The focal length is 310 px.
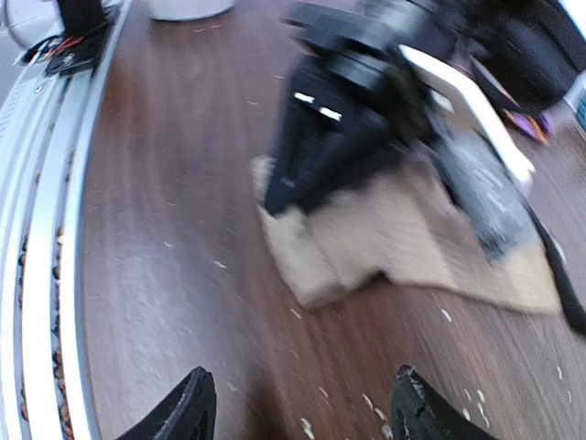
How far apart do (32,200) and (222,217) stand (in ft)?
0.48

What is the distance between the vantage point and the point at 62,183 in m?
0.18

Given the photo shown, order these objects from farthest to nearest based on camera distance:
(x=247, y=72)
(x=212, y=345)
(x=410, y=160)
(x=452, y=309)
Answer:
(x=247, y=72)
(x=410, y=160)
(x=452, y=309)
(x=212, y=345)

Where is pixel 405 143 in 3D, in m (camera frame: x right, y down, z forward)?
(0.054, -0.038, 0.147)

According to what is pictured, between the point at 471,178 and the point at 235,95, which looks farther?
the point at 235,95

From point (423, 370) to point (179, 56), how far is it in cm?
33.9

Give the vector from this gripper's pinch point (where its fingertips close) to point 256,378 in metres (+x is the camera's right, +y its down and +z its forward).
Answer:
(-0.021, 0.022, 0.042)

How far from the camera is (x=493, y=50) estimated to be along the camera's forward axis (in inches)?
5.31

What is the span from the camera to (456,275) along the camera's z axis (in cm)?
17.8

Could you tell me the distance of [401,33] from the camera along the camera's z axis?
12.4 centimetres

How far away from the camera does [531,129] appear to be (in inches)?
11.37

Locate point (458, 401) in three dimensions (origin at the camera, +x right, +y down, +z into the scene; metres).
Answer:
(0.088, 0.100, 0.135)

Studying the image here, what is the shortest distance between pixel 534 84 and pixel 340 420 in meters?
0.21

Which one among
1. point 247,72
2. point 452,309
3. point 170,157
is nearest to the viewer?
point 452,309

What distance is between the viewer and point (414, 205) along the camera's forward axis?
7.94 inches

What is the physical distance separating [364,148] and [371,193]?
2.49 inches

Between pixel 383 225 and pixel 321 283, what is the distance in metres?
0.06

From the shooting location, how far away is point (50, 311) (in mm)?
131

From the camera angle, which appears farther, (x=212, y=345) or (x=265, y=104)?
(x=265, y=104)

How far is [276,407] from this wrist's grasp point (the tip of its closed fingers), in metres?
0.05

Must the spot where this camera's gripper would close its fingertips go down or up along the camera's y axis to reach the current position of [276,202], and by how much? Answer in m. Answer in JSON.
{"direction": "up", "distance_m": 0.063}

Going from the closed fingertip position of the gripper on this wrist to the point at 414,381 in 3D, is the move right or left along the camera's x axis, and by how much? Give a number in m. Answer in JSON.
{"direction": "right", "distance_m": 0.032}

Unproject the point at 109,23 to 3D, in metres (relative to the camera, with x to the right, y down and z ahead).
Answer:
(-0.248, -0.256, 0.301)

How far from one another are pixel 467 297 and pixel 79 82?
38.5cm

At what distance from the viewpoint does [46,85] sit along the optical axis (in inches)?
9.10

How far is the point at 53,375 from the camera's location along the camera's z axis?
0.11m
